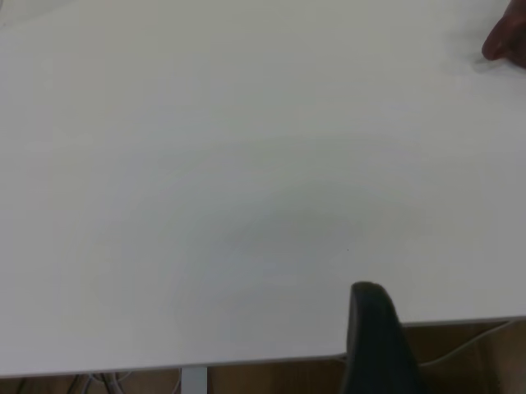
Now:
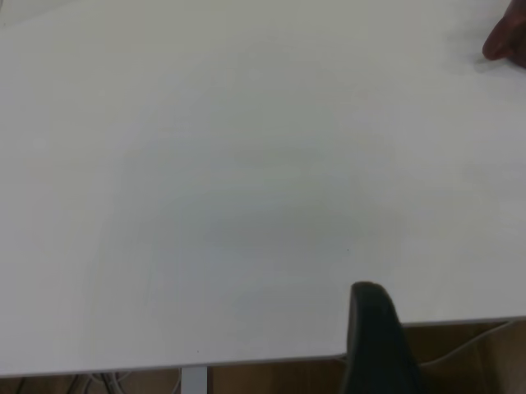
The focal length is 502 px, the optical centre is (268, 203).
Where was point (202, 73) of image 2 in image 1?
[201, 74]
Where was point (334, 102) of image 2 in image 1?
[334, 102]
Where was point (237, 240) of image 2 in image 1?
[236, 241]
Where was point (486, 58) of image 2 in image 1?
[485, 58]
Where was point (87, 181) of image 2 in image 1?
[87, 182]
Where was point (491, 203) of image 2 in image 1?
[491, 203]
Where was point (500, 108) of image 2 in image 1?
[500, 108]
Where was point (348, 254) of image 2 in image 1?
[347, 255]
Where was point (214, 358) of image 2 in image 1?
[213, 358]
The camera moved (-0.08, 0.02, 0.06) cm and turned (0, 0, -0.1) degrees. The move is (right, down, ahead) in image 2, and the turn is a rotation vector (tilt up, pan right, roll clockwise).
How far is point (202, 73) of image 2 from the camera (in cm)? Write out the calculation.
Match in image 1: (201, 74)
Lens distortion: small
With the camera's turn undone = (201, 74) rotated by (0, 0, 0.1) degrees = (201, 74)
Disparity in x = 201 - 202 = -1 px, too small to triangulate
Estimated depth ~ 59.2 cm
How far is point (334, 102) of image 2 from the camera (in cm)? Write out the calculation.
Match in image 1: (334, 102)
Lens distortion: small
With the camera's turn undone = (334, 102) rotated by (0, 0, 0.1) degrees = (334, 102)
Disparity in x = 334 - 334 = 0 px, too small to triangulate
Estimated depth ~ 56.3 cm
